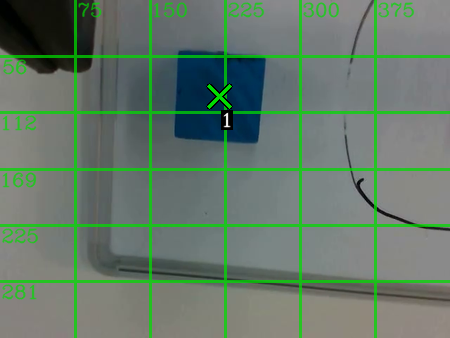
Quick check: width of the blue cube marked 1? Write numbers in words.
Two inches.
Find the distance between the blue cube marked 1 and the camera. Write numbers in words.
Nine inches.
